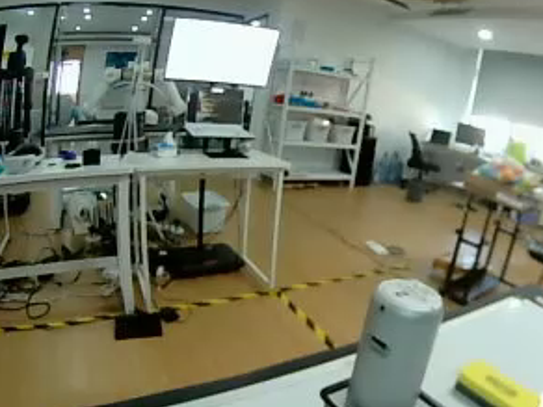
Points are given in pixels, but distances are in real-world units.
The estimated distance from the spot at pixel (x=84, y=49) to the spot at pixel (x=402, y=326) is 6.40m.
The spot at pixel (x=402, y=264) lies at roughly 2.78m from the camera.
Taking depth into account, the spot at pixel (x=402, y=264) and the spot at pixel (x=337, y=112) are 2.58m apart.
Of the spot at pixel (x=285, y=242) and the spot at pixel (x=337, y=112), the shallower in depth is the spot at pixel (x=285, y=242).
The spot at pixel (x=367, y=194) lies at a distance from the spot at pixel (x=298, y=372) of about 4.66m.
